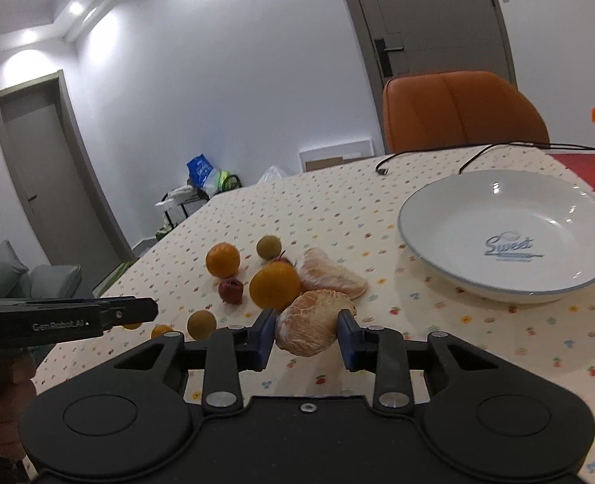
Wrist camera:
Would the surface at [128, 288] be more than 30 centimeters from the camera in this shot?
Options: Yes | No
Yes
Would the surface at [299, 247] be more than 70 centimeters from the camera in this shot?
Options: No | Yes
No
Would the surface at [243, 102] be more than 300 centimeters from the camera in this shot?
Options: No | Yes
No
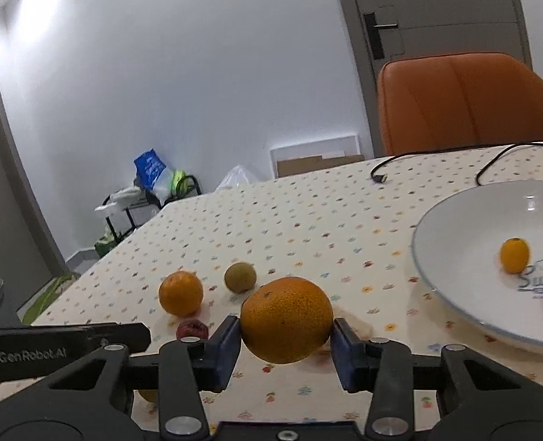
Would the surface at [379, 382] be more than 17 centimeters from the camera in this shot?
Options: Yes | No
No
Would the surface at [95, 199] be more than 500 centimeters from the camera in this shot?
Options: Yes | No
No
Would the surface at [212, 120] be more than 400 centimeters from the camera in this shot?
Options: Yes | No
No
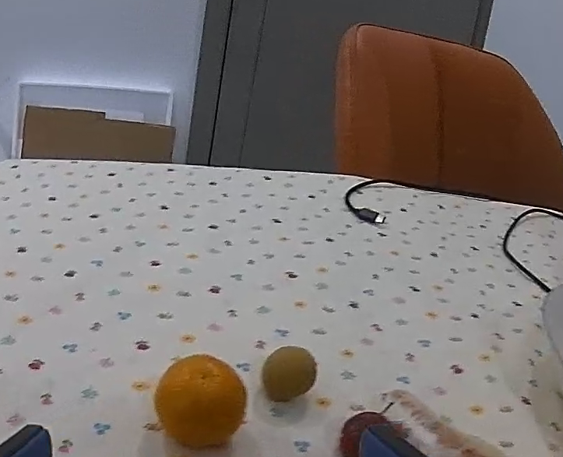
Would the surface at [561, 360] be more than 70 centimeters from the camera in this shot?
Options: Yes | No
No
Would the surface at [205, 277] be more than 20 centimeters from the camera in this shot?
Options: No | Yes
Yes
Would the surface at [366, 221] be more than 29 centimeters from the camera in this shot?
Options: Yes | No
Yes
